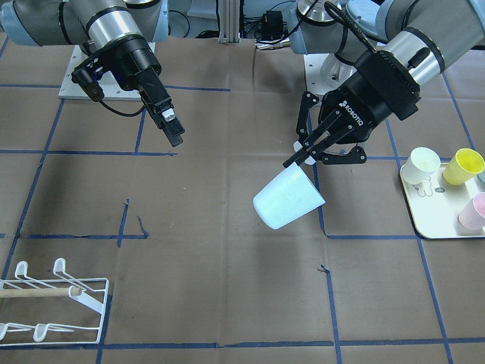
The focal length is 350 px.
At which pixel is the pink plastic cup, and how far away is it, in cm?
(484, 208), 87.8 cm
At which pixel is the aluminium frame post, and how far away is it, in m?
(229, 10), 1.092 m
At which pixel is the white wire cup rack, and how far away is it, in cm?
(64, 309), 75.0 cm
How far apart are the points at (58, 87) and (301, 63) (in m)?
0.755
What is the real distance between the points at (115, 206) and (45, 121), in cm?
35.9
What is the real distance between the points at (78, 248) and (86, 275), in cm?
7.1
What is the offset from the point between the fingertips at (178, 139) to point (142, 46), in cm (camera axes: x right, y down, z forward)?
-5.0, -14.2, -3.6
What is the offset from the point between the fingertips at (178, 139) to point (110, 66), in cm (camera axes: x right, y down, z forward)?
-10.2, -11.3, -2.8
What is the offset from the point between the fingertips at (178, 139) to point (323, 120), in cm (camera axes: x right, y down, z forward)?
21.9, -1.0, -11.6
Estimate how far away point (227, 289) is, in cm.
79.1
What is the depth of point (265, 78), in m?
1.113
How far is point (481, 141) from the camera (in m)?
1.040
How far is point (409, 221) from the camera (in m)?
0.898
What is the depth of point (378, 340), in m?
0.752
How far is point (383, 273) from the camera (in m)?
0.829
